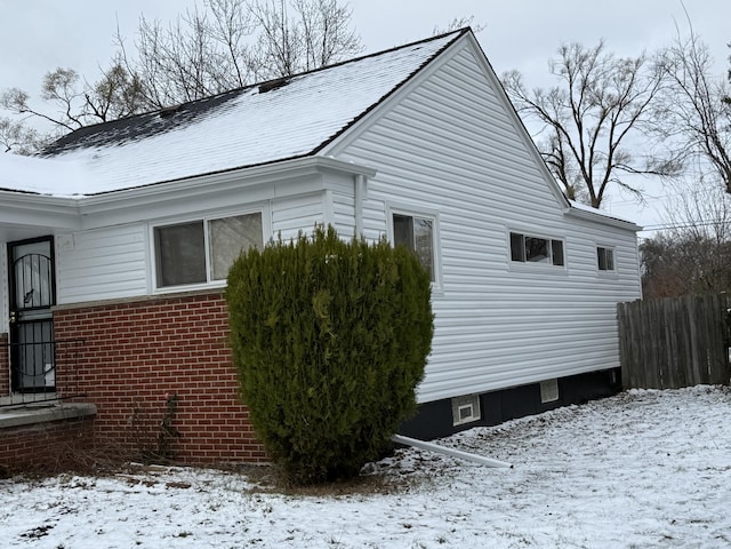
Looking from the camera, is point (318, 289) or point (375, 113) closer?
point (318, 289)

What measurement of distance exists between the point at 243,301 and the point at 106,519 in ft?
7.04

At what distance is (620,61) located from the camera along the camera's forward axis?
33969mm

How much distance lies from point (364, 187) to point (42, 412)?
14.2 feet

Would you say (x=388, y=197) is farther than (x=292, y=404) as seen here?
Yes

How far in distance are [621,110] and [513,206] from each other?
24219 millimetres

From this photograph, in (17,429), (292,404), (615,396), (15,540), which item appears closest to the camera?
(15,540)

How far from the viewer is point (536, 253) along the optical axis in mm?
12992

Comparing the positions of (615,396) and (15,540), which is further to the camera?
(615,396)

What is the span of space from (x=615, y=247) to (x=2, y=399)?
1143 cm

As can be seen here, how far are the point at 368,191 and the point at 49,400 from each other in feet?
15.1

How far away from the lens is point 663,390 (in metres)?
15.0

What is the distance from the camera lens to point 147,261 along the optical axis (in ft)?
30.6

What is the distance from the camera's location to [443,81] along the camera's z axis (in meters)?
11.2

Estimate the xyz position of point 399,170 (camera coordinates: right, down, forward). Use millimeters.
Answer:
(412, -1264, 9836)

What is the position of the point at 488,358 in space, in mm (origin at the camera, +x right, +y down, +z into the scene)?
(1686, 1153, 11047)

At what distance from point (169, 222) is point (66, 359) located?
2.29 metres

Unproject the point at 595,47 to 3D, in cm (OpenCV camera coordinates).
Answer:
(993, -979, 3472)

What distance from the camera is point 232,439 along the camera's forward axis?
865 cm

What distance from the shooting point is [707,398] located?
13.2 m

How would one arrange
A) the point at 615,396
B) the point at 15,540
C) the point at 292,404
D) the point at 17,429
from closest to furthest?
1. the point at 15,540
2. the point at 292,404
3. the point at 17,429
4. the point at 615,396

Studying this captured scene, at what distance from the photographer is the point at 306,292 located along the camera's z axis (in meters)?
6.99

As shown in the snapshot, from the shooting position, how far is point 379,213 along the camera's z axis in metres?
9.27
